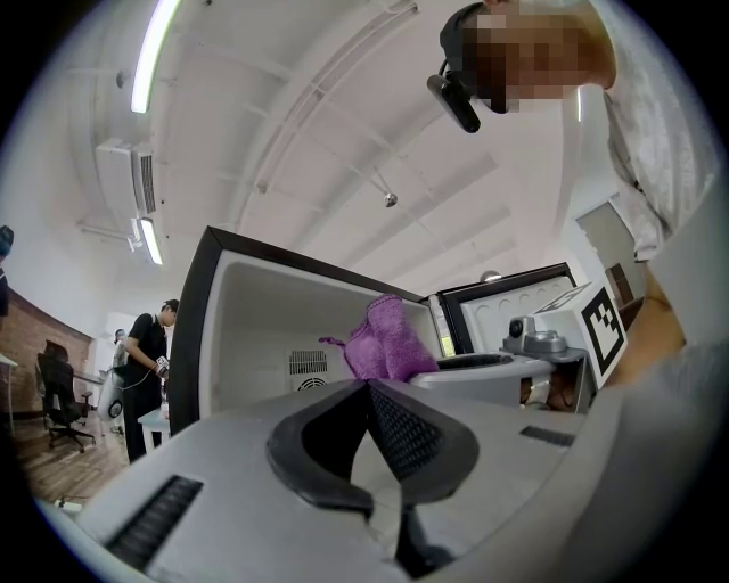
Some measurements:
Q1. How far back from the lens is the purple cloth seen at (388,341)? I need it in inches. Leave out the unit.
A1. 5.0

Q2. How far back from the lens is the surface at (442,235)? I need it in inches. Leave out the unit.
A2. 146.5

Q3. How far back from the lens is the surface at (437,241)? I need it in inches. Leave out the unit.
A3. 155.9

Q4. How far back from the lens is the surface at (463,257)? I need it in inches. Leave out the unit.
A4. 170.4

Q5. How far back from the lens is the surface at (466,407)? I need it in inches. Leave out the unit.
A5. 2.5

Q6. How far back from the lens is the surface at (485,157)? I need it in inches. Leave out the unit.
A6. 84.0

